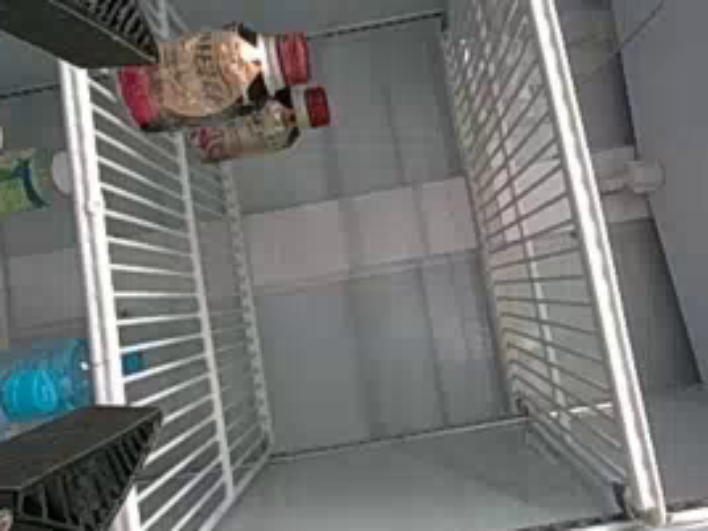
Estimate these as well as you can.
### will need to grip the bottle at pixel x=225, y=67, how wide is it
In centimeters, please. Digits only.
6.0

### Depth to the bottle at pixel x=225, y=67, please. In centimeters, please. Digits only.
38.3

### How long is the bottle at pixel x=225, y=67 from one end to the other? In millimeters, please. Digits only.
127

